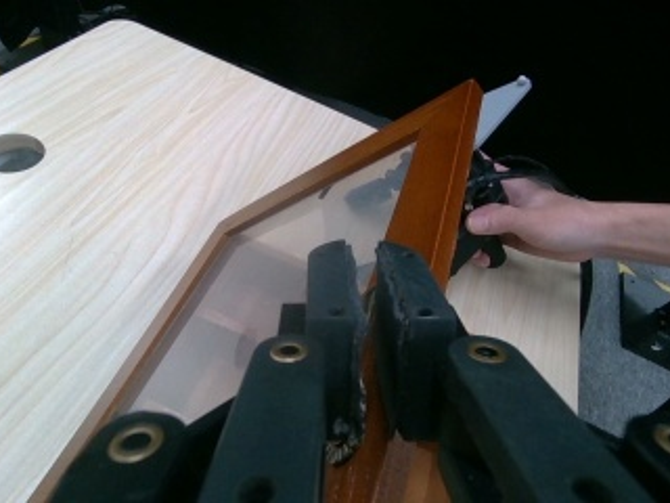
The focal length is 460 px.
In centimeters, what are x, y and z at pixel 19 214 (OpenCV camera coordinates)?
(-24.6, -2.9, 34.3)

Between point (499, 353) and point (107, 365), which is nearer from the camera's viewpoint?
point (499, 353)

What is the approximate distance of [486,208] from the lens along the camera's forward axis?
0.34m

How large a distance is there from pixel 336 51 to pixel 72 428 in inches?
23.86

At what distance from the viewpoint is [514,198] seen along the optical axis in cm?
36.7

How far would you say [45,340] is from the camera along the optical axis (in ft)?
0.96

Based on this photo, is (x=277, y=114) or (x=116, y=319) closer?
(x=116, y=319)

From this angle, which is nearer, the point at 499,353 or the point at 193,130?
the point at 499,353

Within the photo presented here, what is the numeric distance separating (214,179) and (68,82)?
190mm

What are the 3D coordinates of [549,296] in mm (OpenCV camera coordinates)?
(204, 43, 439)

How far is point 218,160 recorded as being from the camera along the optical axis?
433 millimetres

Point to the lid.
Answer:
[417, 198]

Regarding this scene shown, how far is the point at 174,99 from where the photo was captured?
0.47 meters

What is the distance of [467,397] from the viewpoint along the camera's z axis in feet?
0.21

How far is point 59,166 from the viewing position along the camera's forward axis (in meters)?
0.38

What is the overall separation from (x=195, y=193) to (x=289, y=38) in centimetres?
41.4

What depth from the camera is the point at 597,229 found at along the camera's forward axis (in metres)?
0.36

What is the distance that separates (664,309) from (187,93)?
1553mm
